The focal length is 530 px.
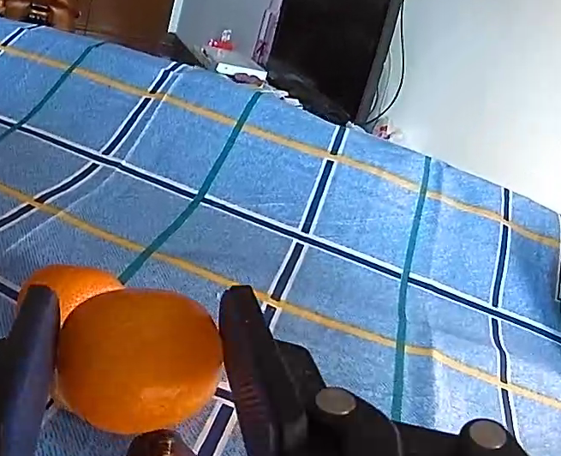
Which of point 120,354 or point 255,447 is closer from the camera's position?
point 255,447

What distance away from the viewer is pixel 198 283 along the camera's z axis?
28.8cm

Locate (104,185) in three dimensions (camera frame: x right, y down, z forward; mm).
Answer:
(-120, -28, 345)

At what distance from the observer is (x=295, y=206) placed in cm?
38.1

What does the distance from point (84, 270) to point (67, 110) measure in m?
0.24

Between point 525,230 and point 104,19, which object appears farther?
point 104,19

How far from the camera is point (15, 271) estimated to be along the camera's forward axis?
239 millimetres

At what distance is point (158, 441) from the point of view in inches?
6.03

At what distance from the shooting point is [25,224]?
274 mm

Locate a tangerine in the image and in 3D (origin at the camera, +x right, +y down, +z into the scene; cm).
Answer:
(140,359), at (-3.0, 3.0, 11.3)

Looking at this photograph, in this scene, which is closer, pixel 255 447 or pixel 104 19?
pixel 255 447

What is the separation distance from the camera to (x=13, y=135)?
358 millimetres

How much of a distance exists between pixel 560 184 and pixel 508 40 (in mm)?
414

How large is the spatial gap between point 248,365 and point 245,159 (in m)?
0.31

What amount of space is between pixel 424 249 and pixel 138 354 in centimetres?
30.2

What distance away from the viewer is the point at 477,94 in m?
1.39

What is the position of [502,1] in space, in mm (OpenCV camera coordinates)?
(655, -584, 1281)

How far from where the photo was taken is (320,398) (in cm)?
8.6
